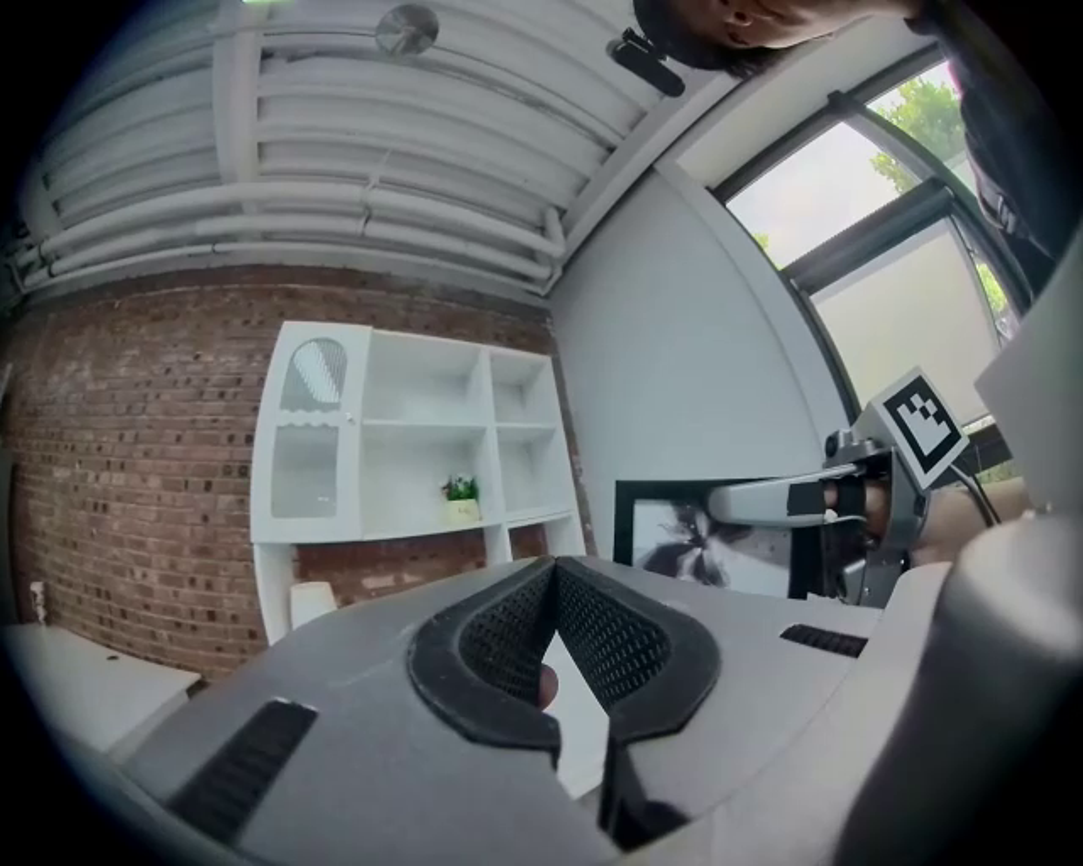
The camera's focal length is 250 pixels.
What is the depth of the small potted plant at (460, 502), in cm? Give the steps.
Actual size ≈ 16.8 cm
Edges: (459, 475), (462, 522)
Apparent size = √((462 - 459)² + (522 - 475)²) = 47 px
Distance from the camera = focal length · actual size / apparent size = 250 · 16.8 / 47 = 89.4 cm
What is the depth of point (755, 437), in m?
0.693
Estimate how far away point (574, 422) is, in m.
1.452
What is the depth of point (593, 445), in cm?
132.7
